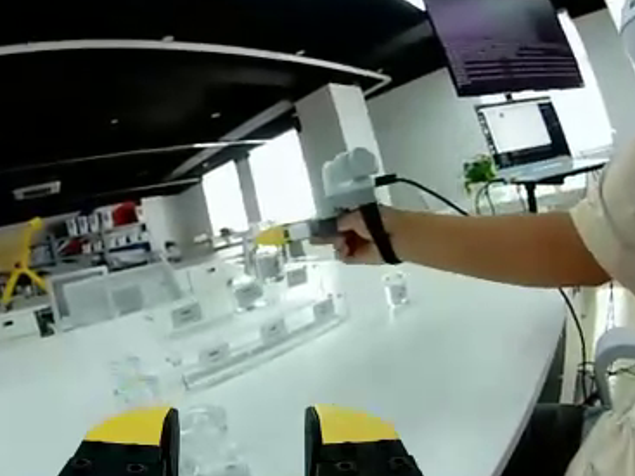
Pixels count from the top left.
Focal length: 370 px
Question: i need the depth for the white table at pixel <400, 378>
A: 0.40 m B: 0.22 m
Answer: A

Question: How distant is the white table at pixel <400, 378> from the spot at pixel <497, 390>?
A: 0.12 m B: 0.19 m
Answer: A

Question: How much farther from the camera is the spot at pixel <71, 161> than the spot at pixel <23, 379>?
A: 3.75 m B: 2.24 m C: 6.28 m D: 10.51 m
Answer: A

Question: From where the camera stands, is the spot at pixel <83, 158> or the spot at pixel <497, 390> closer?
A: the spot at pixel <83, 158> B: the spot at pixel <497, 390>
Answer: B

